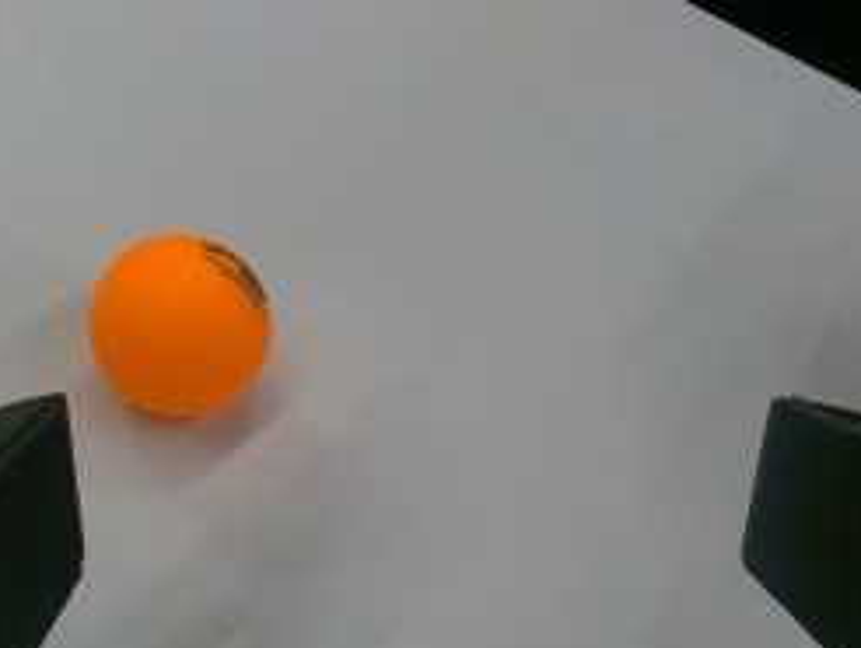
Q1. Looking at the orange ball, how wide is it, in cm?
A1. 3.9 centimeters

